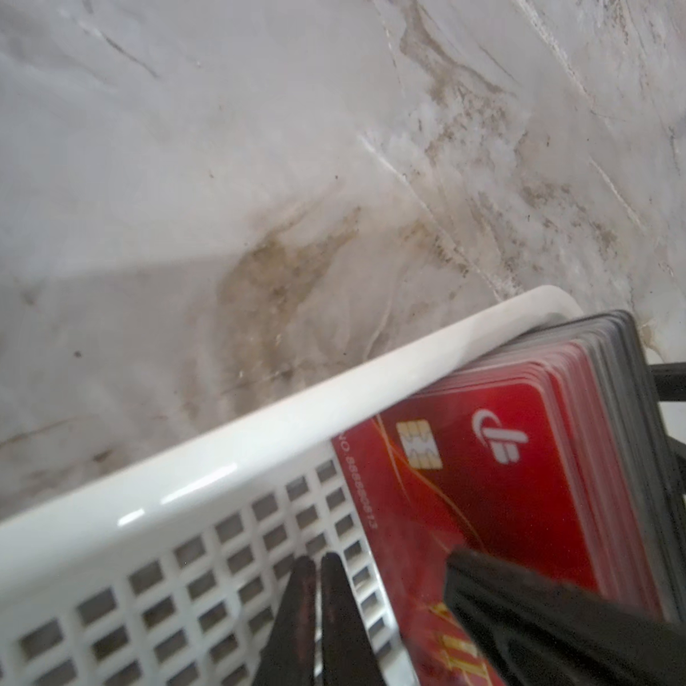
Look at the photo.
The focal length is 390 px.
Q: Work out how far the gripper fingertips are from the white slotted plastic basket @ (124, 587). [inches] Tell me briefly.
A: Estimated at 1.7 inches.
